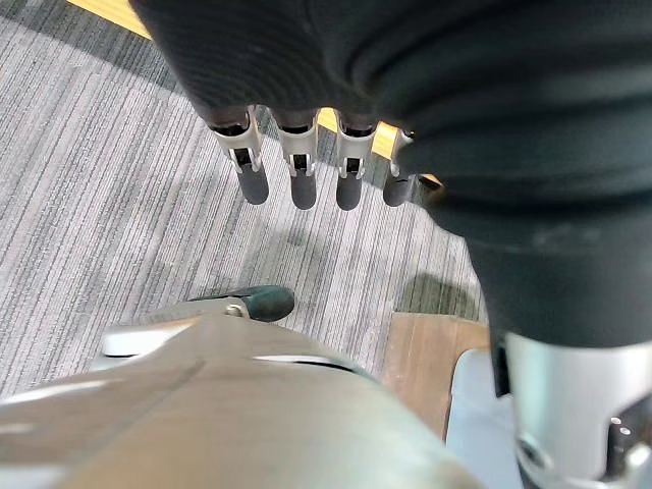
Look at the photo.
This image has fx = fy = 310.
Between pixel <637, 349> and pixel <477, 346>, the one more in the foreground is pixel <637, 349>.
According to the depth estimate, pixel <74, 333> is four hundred fifty-two millimetres from the camera.
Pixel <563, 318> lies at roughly sixty-two millimetres from the camera.
